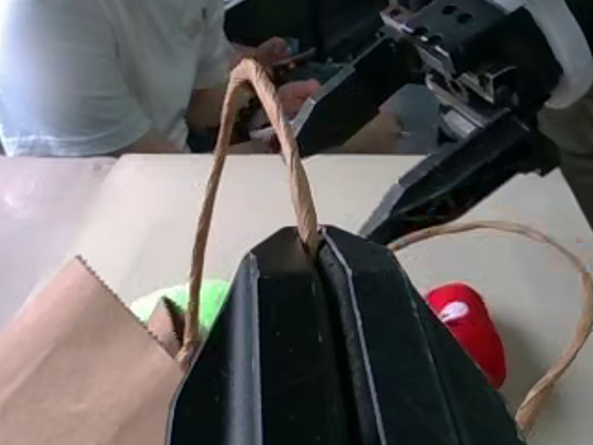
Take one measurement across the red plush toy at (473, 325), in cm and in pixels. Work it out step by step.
Physical size ~ 5.7 cm
Opposite edges: (443, 287), (507, 367)
Size in pixels = sqrt((507 - 443)**2 + (367 - 287)**2) = 102 px
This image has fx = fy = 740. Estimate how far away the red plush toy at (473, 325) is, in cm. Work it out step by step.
Distance from the camera = focal length * physical size / size in pixels = 740 * 5.7 / 102 = 41.4 cm
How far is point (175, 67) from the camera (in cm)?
87.3
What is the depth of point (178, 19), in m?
0.87
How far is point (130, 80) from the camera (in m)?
0.83
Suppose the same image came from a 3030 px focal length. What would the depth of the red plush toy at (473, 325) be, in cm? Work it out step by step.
Distance from the camera = focal length * physical size / size in pixels = 3030 * 5.7 / 102 = 169.3 cm
